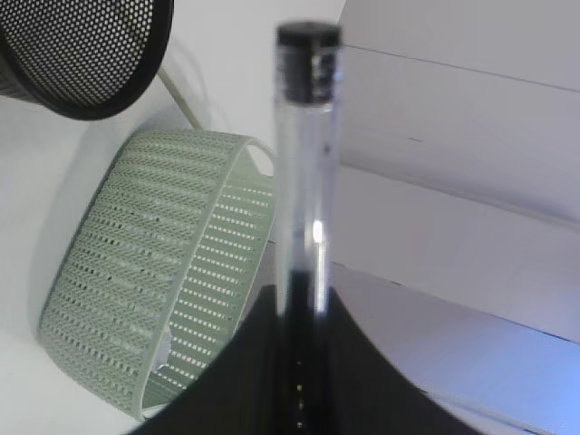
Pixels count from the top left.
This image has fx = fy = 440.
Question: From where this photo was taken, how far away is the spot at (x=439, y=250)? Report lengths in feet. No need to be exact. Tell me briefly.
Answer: 6 feet or so.

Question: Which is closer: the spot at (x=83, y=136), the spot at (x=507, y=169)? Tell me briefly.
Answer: I'd say the spot at (x=83, y=136).

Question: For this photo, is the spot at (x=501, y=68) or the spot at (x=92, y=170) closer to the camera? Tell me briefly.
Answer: The spot at (x=92, y=170), by the look of it.

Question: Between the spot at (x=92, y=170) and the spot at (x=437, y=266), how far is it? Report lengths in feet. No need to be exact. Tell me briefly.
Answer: Looks like 5 feet.

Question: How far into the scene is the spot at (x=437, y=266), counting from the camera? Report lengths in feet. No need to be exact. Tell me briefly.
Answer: It's about 6 feet away.

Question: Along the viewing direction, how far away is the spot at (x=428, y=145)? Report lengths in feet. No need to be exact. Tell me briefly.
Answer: 5 feet.

